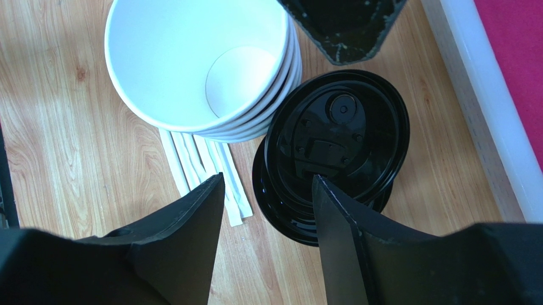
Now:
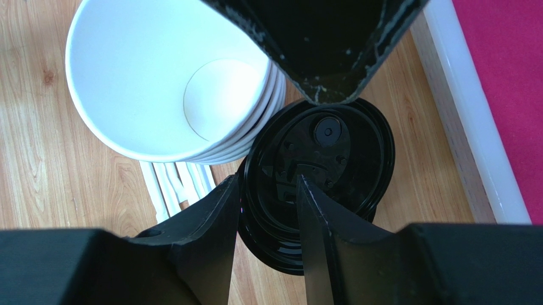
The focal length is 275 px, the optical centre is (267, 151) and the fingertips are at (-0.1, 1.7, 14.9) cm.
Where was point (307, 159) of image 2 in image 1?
[324, 137]
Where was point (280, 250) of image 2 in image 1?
[298, 225]
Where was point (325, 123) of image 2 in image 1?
[340, 101]
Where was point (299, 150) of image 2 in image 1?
[316, 127]
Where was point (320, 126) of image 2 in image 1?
[336, 104]
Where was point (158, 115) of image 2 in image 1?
[183, 98]
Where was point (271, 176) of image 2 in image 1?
[289, 156]
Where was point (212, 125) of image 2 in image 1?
[231, 107]
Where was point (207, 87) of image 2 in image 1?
[227, 74]
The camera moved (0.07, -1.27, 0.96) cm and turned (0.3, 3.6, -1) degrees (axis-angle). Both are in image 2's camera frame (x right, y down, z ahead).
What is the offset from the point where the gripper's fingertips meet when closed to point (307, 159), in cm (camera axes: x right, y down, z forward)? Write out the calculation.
Match in image 1: (324, 137)
Lens distortion: small
Without the rotation = (324, 137) rotated by (-0.3, -3.6, 1) degrees = (306, 139)
Disparity in y = 139 - 159 = -20 px
Pixels from centre = 139 - 151 = -12 px
Depth = (focal length · move down - pixels from centre · move ahead) / disparity = (275 · (-1.27) - (-12) · 0.96) / (-20) = (-349.25 - (-11.52)) / (-20) = -337.73 / (-20) = 16.9 cm
Right of the camera = (x - centre x) · depth / focal length = (307 - 267) · 16.9 / 275 = 2.5 cm
Down from the camera = (y - centre y) · depth / focal length = (159 - 151) · 16.9 / 275 = 0.5 cm
From the fingertips = (right, down, depth) - fingertips = (2.5, 0.5, 16.9) - (-0.1, 1.7, 14.9) = (2.6, -1.2, 2.0) cm
Is that point where the fingertips would close? no
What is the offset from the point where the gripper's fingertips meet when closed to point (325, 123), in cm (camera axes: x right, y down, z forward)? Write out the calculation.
Match in image 1: (340, 101)
Lens distortion: small
Without the rotation = (340, 101) rotated by (-0.3, -3.6, 1) degrees = (323, 104)
Disparity in y = 104 - 123 = -19 px
Pixels from centre = 104 - 151 = -47 px
Depth = (focal length · move down - pixels from centre · move ahead) / disparity = (275 · (-1.27) - (-47) · 0.96) / (-19) = (-349.25 - (-45.12)) / (-19) = -304.13 / (-19) = 16.0 cm
Right of the camera = (x - centre x) · depth / focal length = (325 - 267) · 16.0 / 275 = 3.4 cm
Down from the camera = (y - centre y) · depth / focal length = (123 - 151) · 16.0 / 275 = -1.6 cm
From the fingertips = (right, down, depth) - fingertips = (3.4, -1.6, 16.0) - (-0.1, 1.7, 14.9) = (3.5, -3.3, 1.1) cm
Is that point where the fingertips would close? no
